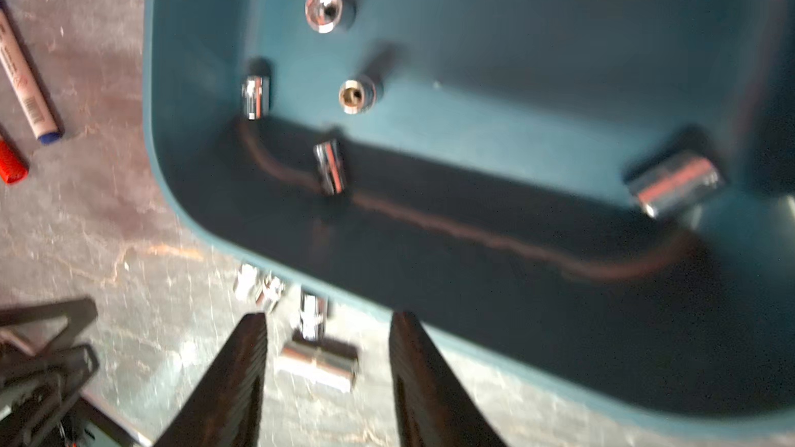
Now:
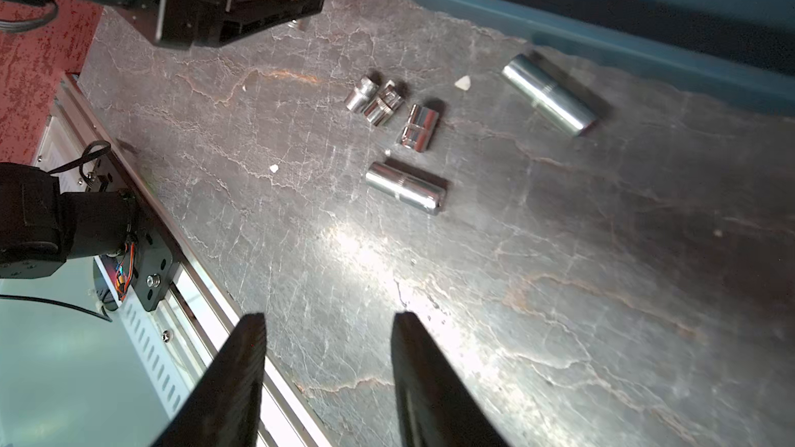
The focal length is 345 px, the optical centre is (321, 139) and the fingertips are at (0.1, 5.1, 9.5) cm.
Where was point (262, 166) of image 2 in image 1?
[178, 345]
